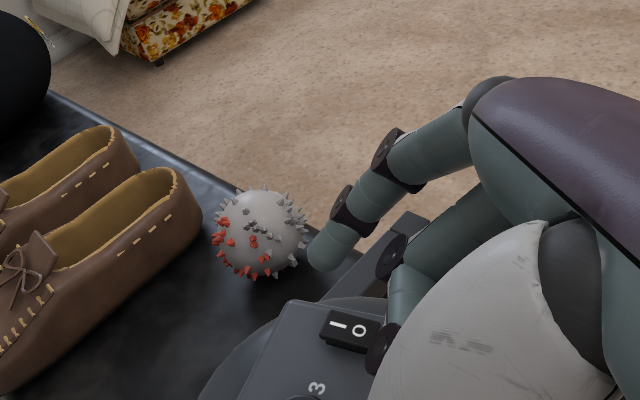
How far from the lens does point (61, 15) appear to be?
198.7 centimetres

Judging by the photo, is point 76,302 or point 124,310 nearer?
point 76,302

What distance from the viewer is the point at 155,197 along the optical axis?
0.63 m

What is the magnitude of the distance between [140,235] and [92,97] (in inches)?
65.00

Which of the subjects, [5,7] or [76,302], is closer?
[76,302]

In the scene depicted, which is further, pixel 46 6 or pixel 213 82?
pixel 46 6

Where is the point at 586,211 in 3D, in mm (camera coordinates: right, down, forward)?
(37, 2, 81)

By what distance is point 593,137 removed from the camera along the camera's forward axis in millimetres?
88

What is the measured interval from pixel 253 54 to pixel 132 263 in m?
1.52

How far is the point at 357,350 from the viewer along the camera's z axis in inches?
9.00

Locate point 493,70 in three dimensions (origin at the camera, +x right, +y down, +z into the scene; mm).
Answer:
(462, -345, 1572)

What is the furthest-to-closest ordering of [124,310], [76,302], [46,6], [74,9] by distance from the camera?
[46,6]
[74,9]
[124,310]
[76,302]

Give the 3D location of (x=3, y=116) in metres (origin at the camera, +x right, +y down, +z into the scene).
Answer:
(-0.446, -0.118, 0.830)

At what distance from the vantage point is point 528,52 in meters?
1.59

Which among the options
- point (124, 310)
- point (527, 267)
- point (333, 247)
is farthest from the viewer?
point (124, 310)

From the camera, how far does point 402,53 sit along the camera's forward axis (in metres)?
1.75

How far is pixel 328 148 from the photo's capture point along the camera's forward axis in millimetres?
1505

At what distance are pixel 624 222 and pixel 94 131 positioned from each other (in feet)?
2.33

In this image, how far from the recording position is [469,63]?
1.62 metres

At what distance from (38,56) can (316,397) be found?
2.759ft

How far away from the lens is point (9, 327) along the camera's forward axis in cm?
51.8

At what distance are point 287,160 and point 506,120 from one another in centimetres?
141.1

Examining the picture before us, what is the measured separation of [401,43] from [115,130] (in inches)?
49.84
